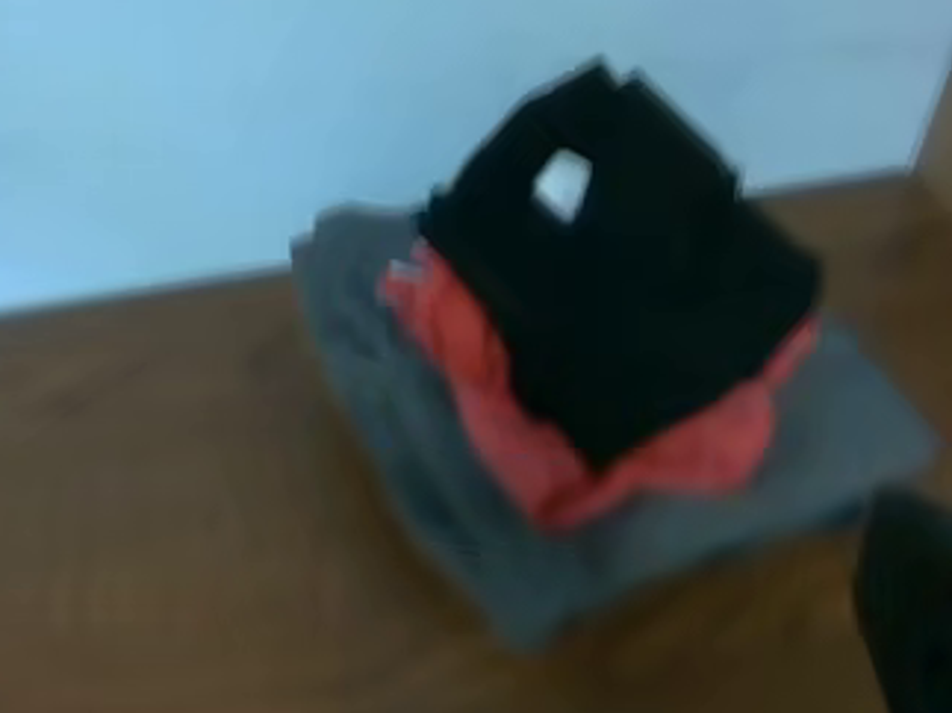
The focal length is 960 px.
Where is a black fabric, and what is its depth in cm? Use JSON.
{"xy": [644, 299], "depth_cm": 47.8}
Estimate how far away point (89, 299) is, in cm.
74.1
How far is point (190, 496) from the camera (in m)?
0.599
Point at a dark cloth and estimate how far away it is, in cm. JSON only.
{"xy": [853, 443], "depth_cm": 52.3}
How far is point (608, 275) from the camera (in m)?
0.493
